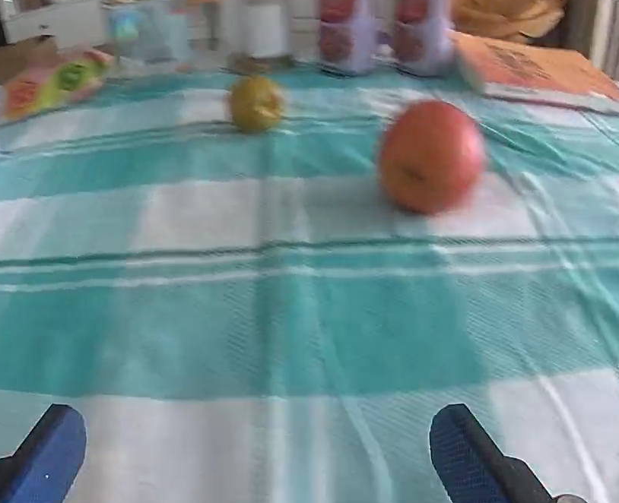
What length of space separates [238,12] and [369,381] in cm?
42.3

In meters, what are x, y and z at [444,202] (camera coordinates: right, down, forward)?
(0.077, -0.028, 0.259)

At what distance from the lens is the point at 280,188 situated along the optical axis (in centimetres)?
29.5

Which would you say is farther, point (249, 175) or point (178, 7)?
point (178, 7)

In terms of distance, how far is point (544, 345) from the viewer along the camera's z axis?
197 mm

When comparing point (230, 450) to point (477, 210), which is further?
point (477, 210)

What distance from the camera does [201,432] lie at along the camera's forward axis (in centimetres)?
16.4

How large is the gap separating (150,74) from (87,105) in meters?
0.078

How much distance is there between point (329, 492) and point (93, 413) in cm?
9.9

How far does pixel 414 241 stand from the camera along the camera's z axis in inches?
9.96

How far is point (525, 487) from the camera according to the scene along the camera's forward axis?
0.074 metres

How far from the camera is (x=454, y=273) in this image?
0.234m

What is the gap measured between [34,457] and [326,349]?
13.6 centimetres

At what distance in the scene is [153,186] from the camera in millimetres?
302

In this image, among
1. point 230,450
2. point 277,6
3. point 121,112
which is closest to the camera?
point 230,450

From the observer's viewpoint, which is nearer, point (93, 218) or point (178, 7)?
point (93, 218)

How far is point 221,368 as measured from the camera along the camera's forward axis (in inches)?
7.38

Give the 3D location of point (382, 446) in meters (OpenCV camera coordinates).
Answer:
(0.028, 0.071, 0.161)

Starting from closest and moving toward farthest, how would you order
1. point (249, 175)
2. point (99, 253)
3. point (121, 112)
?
point (99, 253), point (249, 175), point (121, 112)

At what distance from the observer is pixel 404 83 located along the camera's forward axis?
0.451 m

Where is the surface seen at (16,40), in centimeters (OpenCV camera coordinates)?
(-180.4, -139.1, 233.0)

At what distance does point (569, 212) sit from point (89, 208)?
31.8cm

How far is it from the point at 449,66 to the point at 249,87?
0.875 feet
